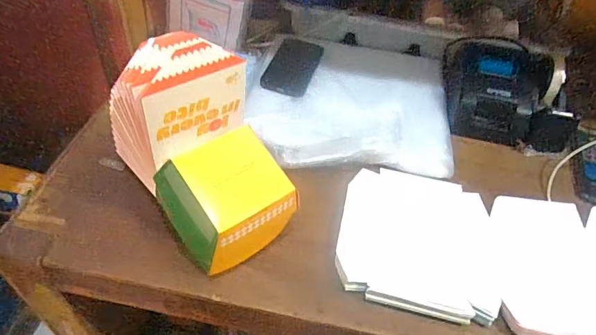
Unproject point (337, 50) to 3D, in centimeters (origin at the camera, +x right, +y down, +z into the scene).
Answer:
(6.8, -20.2, 70.7)

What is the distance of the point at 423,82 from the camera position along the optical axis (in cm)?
67.1

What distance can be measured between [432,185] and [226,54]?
0.32 m

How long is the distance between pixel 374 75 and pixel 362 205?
0.27 meters

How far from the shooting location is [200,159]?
0.40 meters

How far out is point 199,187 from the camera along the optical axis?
1.314ft

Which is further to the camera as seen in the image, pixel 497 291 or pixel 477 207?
pixel 477 207

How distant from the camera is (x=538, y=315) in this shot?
0.42 metres

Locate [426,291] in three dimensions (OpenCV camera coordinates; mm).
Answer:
(137, 132, 435)

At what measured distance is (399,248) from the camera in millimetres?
478

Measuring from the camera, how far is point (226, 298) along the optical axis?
42.7 centimetres

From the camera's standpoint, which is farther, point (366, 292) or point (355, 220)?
point (355, 220)

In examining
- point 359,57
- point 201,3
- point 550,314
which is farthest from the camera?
point 359,57

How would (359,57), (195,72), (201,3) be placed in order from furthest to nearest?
(359,57) > (201,3) > (195,72)

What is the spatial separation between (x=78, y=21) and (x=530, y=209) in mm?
991

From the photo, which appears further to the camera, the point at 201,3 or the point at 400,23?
the point at 400,23

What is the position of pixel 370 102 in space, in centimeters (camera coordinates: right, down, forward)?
(11.4, -10.2, 64.2)

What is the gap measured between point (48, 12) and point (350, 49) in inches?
26.14

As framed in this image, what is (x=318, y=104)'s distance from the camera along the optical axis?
0.63 meters

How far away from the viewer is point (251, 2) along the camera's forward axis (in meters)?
0.66

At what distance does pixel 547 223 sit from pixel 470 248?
4.17 inches

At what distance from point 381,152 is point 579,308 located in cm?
28.1

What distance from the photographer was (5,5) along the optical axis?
0.80m
